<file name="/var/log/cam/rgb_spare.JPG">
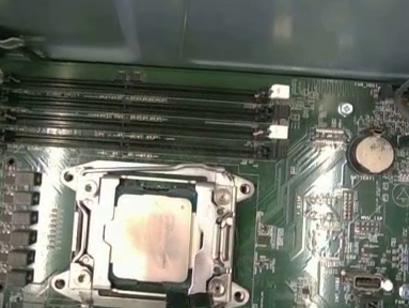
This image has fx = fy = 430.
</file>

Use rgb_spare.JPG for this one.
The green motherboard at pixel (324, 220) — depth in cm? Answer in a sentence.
It's 23.2 cm away.
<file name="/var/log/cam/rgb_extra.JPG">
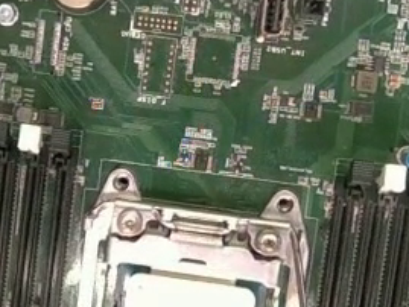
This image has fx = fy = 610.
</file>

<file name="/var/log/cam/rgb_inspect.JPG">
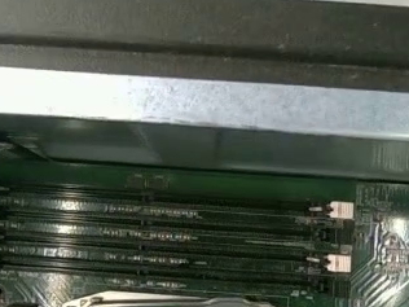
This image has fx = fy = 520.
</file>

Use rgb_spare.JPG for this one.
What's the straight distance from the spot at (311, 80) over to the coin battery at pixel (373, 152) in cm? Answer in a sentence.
They're about 5.0 cm apart.
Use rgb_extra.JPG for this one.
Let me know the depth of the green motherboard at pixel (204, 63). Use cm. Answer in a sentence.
Its depth is about 20.4 cm.
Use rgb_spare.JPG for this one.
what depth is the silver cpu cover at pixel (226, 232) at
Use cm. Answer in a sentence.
The depth is 21.9 cm.
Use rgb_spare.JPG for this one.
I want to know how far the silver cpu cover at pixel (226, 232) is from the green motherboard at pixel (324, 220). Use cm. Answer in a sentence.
That's roughly 5.4 cm.
